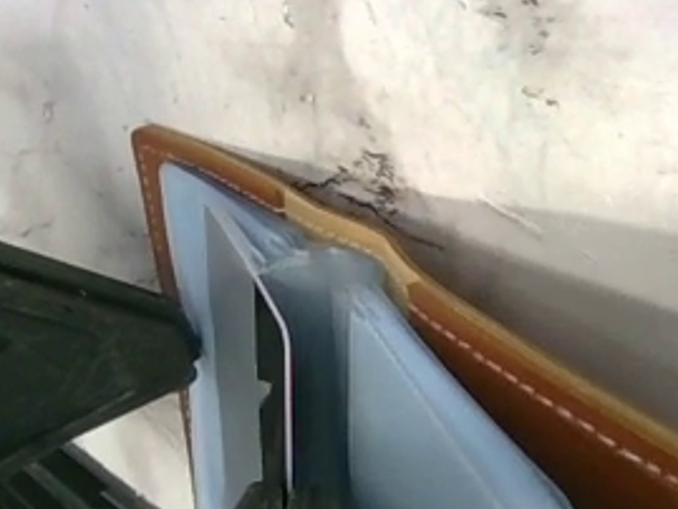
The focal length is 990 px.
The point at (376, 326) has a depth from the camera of 12.5 cm.
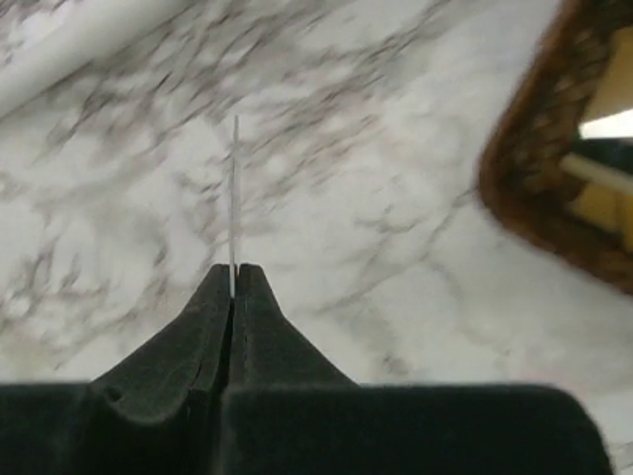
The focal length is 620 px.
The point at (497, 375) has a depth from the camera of 29.1 cm.
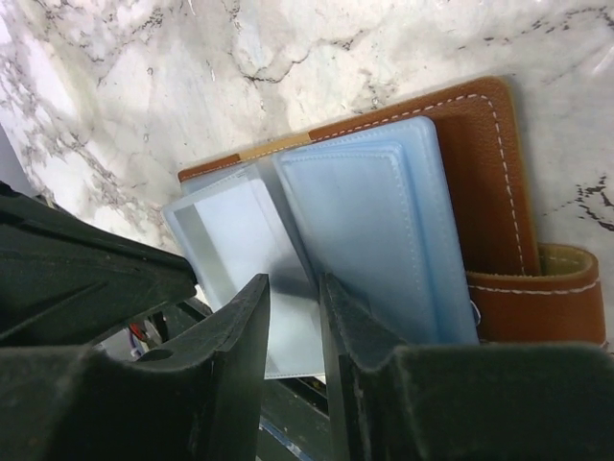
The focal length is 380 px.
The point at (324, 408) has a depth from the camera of 21.6 cm.
